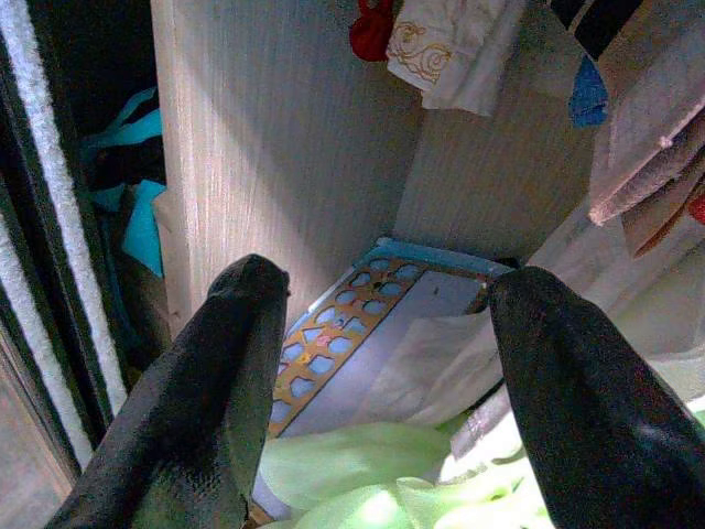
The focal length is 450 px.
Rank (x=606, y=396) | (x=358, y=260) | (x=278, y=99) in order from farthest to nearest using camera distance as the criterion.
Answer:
(x=358, y=260) > (x=278, y=99) > (x=606, y=396)

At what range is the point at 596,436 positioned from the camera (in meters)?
0.062

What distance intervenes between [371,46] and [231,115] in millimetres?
136

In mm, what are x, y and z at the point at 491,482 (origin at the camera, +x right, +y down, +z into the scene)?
(57, 90, 182)

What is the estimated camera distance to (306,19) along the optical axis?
1.178 ft

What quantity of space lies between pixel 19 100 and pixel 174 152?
14.5 cm

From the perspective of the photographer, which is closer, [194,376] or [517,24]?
[194,376]

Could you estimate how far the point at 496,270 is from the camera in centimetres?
56.5

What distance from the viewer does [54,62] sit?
0.194 metres

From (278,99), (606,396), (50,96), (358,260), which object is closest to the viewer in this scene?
(606,396)

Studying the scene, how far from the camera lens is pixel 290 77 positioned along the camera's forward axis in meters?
0.379

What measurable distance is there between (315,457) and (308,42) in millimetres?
337

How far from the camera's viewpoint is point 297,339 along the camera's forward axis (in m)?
0.577

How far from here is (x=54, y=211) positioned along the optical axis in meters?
0.231

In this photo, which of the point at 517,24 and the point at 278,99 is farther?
the point at 278,99

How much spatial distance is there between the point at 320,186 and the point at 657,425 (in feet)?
1.484

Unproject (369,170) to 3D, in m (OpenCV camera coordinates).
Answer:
(0.021, -0.112, 0.549)

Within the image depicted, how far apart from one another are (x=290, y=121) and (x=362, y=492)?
0.306 meters

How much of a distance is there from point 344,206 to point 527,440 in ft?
1.571

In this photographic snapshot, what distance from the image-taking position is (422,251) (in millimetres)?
636

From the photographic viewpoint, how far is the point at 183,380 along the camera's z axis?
0.061 m

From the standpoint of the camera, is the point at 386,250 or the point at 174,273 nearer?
the point at 174,273

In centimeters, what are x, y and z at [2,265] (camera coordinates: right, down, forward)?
(-19.0, 0.2, 24.2)
